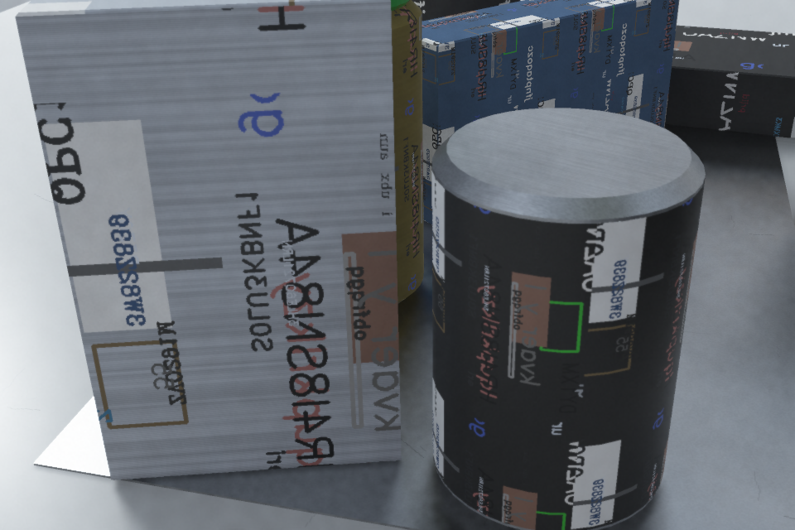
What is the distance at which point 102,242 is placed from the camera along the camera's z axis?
0.899ft

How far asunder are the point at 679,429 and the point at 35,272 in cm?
28.8

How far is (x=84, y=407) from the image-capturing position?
1.150 ft

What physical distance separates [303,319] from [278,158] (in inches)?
2.05

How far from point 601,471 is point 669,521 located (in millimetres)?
36

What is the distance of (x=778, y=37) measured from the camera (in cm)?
62.2

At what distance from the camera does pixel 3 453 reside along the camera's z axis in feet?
1.082

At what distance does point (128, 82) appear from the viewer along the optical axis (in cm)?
25.3

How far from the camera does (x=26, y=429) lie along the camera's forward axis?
1.119 feet

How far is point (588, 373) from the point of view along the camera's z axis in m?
0.257

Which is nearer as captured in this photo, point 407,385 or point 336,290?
point 336,290

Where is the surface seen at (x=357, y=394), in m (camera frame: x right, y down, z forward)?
(-0.013, 0.041, 0.306)

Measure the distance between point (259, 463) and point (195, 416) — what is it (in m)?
0.027

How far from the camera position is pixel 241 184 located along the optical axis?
0.883 feet

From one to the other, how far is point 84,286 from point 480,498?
132 mm

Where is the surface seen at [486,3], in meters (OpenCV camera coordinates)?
(0.053, -0.157, 0.584)

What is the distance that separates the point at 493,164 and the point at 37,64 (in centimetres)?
12.0

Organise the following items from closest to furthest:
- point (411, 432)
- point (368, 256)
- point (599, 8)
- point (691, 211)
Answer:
point (691, 211)
point (368, 256)
point (411, 432)
point (599, 8)

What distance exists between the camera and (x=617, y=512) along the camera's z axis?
0.285m

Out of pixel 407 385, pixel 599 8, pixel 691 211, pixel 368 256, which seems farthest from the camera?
pixel 599 8

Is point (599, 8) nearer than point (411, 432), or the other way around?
point (411, 432)

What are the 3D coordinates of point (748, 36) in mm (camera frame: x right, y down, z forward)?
(226, -148, 627)
